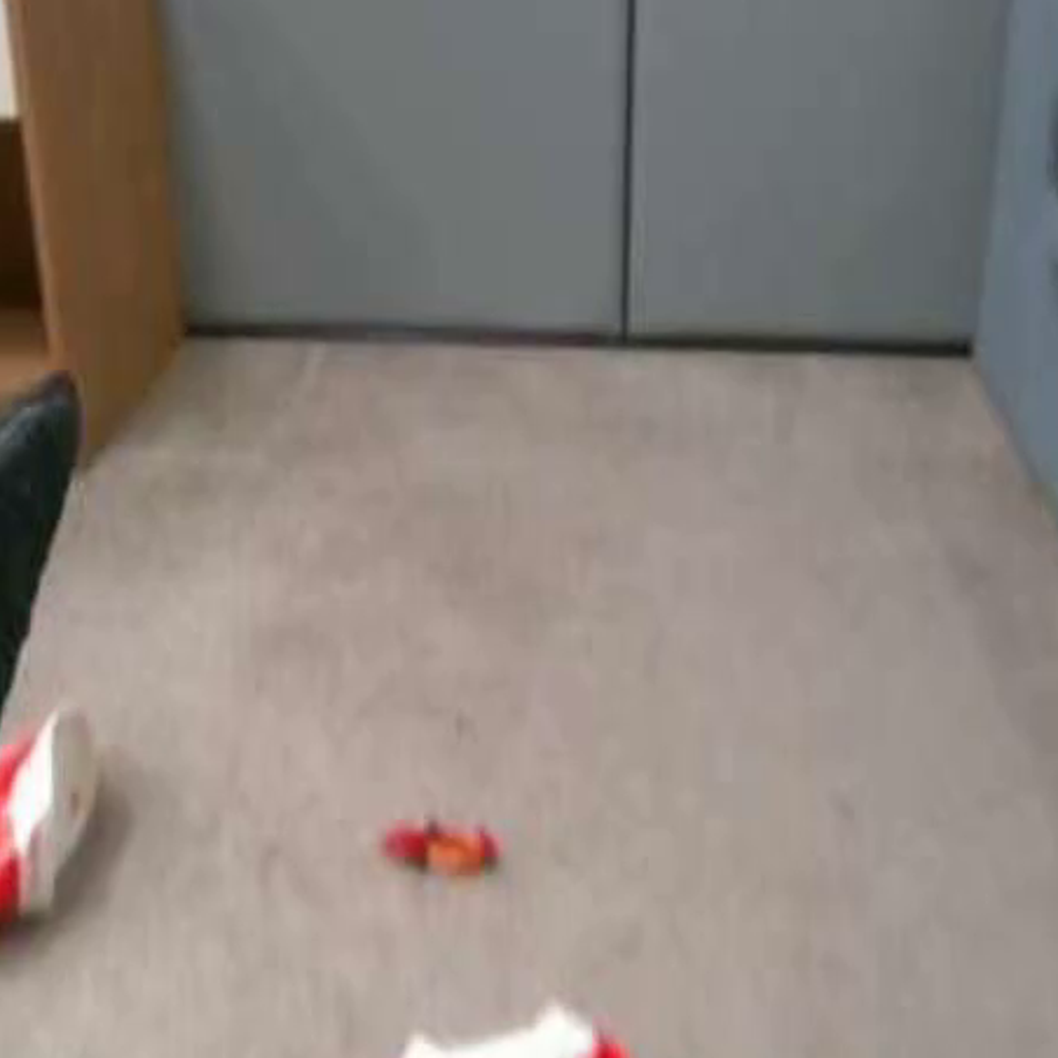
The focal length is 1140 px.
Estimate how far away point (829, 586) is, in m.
0.986
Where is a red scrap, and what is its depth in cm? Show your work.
Pixel: (441, 843)
Edge pixels: (382, 838), (500, 858)
Span in pixels = sqrt((500 - 382)^2 + (858 - 838)^2) = 120 px
Physical span ≈ 7.8 cm
Depth = focal length * physical span / span in pixels = 1140 * 7.8 / 120 = 74.1 cm
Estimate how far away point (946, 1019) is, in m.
0.632
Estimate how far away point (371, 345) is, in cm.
141.4
